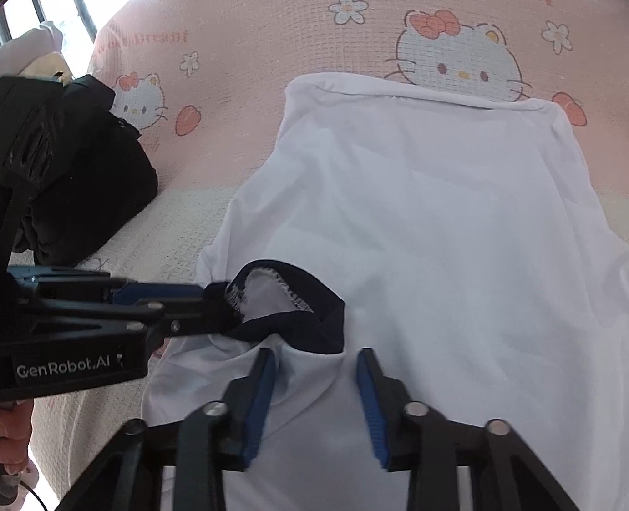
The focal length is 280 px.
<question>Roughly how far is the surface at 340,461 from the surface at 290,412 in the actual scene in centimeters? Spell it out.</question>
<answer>Three centimetres.</answer>
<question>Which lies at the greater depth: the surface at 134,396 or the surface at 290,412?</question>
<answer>The surface at 134,396.</answer>
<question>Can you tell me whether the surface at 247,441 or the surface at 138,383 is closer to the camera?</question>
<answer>The surface at 247,441.</answer>
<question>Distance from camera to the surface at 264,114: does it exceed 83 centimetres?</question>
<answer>No.</answer>
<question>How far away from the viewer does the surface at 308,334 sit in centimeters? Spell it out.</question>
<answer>Twelve centimetres.</answer>
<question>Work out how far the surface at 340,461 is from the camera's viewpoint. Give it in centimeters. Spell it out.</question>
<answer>Nine centimetres.</answer>
